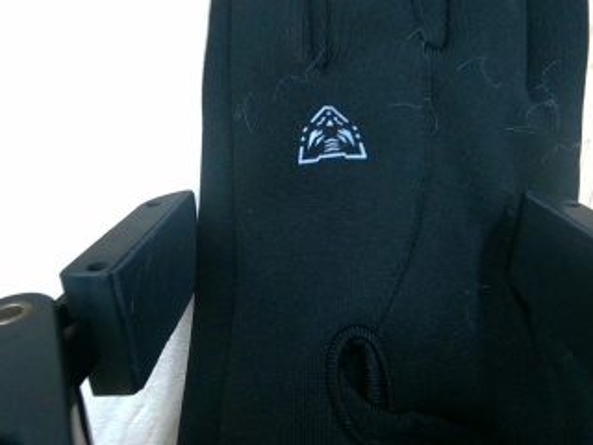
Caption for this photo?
Dark fabric item between gripper fingers

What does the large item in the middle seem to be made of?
Fabric

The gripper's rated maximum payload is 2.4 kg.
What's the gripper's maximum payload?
The gripper's maximum payload is 2.4 kg.

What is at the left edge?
A black gripper finger

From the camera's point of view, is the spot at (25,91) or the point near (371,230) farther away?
The spot at (25,91).

